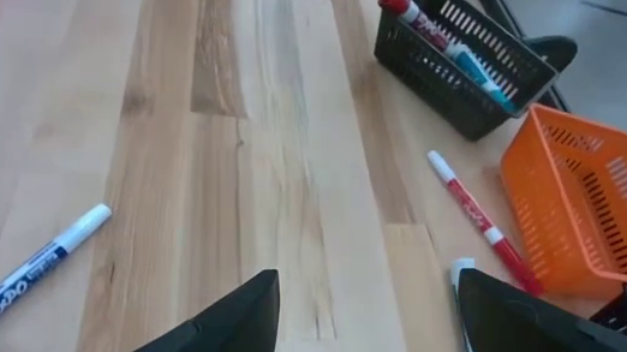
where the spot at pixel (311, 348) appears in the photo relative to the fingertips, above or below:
below
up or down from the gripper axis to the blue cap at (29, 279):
down
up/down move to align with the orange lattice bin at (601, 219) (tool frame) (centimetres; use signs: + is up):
-6.9
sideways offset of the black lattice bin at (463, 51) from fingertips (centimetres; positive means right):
11.9
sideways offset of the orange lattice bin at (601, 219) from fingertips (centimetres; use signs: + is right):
22.9
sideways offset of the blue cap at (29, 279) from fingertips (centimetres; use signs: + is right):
-15.5
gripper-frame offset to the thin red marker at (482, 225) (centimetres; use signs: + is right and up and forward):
(10.5, -5.7, 18.3)
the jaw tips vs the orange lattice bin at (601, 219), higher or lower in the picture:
lower
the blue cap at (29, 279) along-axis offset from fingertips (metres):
0.066
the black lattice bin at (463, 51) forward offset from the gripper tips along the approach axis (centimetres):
32.1
